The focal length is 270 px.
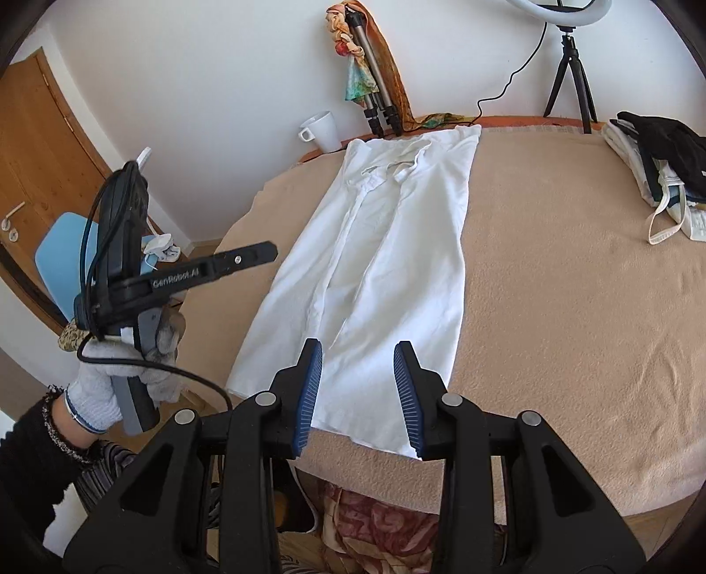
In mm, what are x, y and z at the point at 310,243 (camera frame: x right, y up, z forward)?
(-61, 48, 375)

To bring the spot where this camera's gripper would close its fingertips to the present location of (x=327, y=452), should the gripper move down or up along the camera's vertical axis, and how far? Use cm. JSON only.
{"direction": "down", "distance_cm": 10.7}

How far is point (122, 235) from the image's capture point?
132mm

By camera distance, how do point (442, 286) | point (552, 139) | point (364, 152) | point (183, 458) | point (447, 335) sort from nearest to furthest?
point (183, 458), point (447, 335), point (442, 286), point (552, 139), point (364, 152)

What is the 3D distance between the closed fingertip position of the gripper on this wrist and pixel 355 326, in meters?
0.123

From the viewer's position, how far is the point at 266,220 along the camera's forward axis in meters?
0.506

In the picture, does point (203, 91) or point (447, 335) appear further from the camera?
point (203, 91)

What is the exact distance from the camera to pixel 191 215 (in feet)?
4.221

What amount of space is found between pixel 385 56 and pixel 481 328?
0.534 m

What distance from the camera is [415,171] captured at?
1.218ft

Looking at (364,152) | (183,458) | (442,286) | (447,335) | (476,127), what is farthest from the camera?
(364,152)

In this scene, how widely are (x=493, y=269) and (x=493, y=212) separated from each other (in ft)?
0.285

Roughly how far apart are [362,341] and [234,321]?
20.3 centimetres

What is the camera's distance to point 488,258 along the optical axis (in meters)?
0.247

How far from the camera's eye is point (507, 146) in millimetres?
358

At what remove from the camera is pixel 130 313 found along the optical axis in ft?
0.432

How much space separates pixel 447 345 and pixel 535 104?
0.558 metres

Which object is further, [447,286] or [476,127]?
[476,127]

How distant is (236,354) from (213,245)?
54.15 inches

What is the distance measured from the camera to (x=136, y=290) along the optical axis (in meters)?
0.130

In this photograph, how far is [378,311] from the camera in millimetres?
251

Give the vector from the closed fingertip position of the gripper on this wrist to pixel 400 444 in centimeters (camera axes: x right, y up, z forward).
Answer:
(3.2, -8.4, 3.8)

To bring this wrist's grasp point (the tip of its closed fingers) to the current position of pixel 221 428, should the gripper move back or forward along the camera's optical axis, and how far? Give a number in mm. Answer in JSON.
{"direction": "back", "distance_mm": 63}

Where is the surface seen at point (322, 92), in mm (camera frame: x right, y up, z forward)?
(-80, 462, 560)

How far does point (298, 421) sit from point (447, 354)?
15.5 centimetres

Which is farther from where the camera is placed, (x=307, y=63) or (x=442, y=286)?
(x=307, y=63)

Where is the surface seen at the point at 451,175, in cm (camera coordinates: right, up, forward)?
(13.5, 14.3, 34.5)
